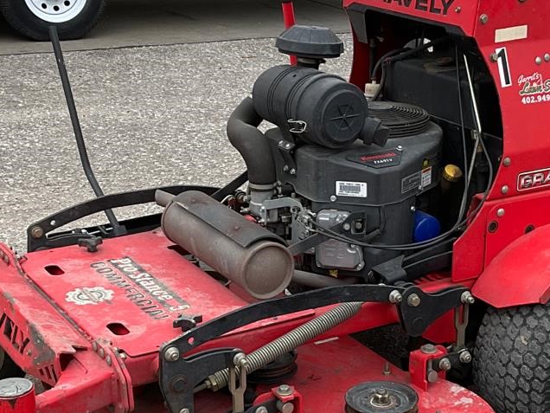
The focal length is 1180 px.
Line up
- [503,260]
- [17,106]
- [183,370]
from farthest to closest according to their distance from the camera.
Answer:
1. [17,106]
2. [503,260]
3. [183,370]

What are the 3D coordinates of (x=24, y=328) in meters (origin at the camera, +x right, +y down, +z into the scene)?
(-0.70, 0.34, 3.33)

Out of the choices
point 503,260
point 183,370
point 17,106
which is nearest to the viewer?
point 183,370

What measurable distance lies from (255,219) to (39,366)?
953 millimetres

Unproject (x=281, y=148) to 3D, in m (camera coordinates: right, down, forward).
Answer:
(0.02, -0.18, 3.72)

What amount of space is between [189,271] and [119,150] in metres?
3.49

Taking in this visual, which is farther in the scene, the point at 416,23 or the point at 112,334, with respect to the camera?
the point at 416,23

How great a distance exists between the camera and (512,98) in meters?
3.62

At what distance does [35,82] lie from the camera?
867 cm

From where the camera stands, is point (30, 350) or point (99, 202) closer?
point (30, 350)

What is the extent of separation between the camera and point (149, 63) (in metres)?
9.33

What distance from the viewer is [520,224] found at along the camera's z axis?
3744mm

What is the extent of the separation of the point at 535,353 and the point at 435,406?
0.34 meters

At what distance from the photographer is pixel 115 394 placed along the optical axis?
3.05m

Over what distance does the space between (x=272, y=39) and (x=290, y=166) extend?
6702 mm

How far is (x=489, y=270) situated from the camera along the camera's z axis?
368 cm

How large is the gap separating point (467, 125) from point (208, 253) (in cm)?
94

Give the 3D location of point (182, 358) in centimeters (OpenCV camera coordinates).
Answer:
(-24, 39, 306)

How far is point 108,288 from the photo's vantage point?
357cm

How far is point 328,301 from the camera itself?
3356 mm

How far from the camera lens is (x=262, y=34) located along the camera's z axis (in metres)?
10.6

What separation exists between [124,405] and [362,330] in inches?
32.5
